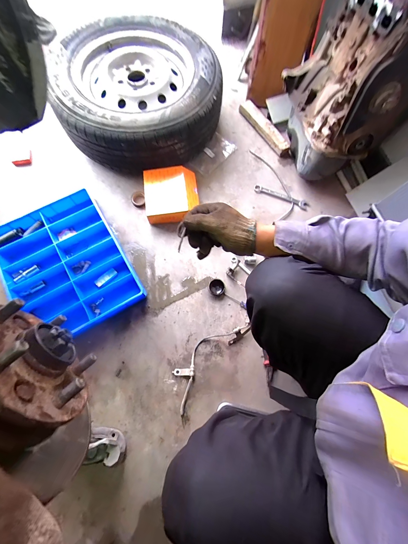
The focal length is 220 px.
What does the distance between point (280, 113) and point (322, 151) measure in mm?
356

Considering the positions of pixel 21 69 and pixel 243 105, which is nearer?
pixel 21 69

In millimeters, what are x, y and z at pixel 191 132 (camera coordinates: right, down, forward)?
(-43, -477, 763)

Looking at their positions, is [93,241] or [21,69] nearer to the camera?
[21,69]

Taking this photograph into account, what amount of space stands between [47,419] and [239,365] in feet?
1.866

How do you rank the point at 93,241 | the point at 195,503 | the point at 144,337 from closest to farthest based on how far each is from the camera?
the point at 195,503
the point at 144,337
the point at 93,241

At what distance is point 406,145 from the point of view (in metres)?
0.697

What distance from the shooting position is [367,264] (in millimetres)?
365

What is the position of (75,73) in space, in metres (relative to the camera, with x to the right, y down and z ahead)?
(-0.436, -0.674, 0.758)

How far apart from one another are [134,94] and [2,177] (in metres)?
0.575

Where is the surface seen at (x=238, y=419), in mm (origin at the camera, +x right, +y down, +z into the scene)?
(61, 259, 393)

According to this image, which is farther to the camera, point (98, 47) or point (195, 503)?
point (98, 47)

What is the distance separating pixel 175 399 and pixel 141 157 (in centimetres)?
80.1

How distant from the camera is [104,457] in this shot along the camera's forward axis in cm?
54.1

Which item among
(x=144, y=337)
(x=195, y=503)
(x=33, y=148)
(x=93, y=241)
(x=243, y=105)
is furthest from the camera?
(x=243, y=105)

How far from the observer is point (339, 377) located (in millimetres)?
334

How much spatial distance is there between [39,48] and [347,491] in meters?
0.603

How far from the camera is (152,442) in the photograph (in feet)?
2.008

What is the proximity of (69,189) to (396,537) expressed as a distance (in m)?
1.059

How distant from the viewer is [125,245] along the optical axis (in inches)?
30.75

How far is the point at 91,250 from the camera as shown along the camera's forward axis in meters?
0.734

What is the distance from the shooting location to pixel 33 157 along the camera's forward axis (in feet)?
2.782

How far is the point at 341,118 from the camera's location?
2.094 ft
